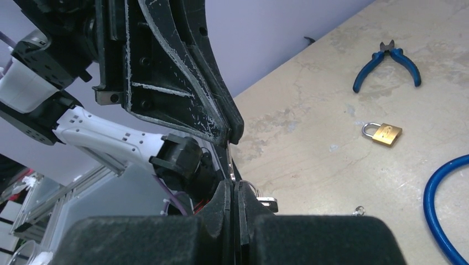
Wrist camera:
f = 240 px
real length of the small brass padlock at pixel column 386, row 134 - 59 mm
